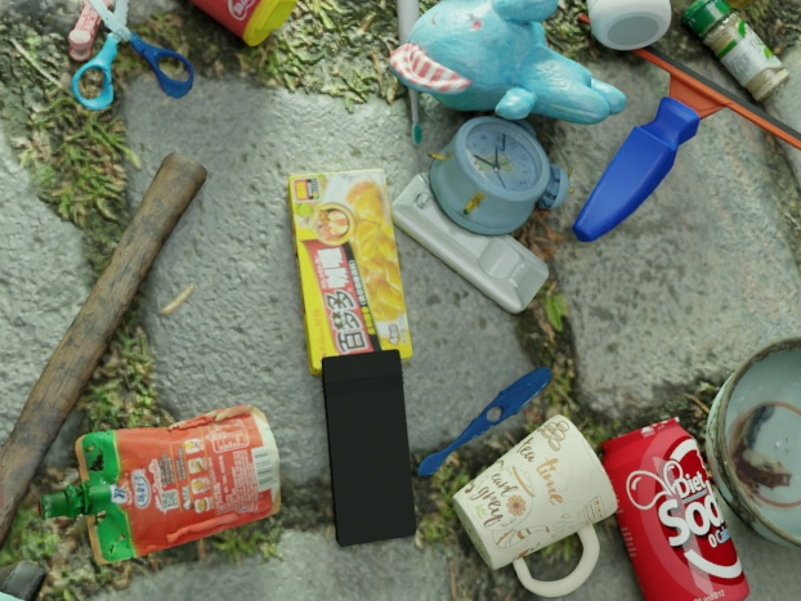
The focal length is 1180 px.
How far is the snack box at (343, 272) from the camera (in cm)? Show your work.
Opposite edges: (338, 172), (360, 353)
Actual size across the line of sight: about 13.9 cm
Size in pixels = sqrt((360 - 338)^2 + (353 - 172)^2) = 182 px
Depth = focal length * actual size / size in pixels = 1180 * 13.9 / 182 = 90.1 cm
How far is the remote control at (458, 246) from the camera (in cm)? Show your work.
Opposite edges: (400, 192), (535, 295)
Actual size across the line of sight: about 13.4 cm
Size in pixels = sqrt((535 - 400)^2 + (295 - 192)^2) = 170 px
Depth = focal length * actual size / size in pixels = 1180 * 13.4 / 170 = 93.0 cm
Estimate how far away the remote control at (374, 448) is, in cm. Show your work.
Opposite edges: (360, 353), (376, 541)
Actual size across the line of sight: about 13.6 cm
Size in pixels = sqrt((376 - 360)^2 + (541 - 353)^2) = 189 px
Depth = focal length * actual size / size in pixels = 1180 * 13.6 / 189 = 84.9 cm
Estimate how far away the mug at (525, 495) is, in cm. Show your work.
Opposite edges: (486, 563), (604, 468)
Actual size across the line of sight: about 11.0 cm
Size in pixels = sqrt((604 - 486)^2 + (563 - 468)^2) = 151 px
Depth = focal length * actual size / size in pixels = 1180 * 11.0 / 151 = 86.0 cm
